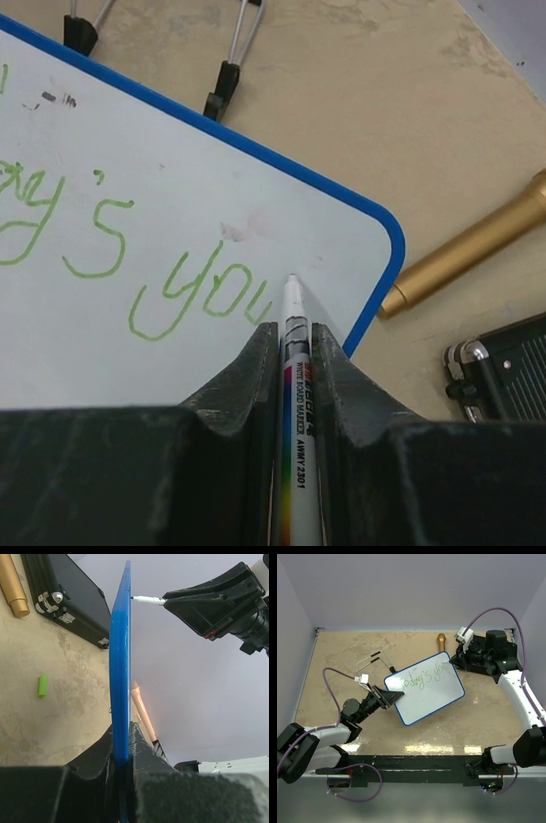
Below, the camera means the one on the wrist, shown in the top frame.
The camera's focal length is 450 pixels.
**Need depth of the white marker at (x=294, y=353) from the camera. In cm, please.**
13.0 cm

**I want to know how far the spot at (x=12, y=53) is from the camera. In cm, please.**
20.0 cm

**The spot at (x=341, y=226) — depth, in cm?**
19.1 cm

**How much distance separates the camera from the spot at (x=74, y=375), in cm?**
22.1 cm

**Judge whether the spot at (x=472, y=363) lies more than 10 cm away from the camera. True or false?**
true

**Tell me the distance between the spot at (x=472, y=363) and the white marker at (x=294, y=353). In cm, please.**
24.7 cm

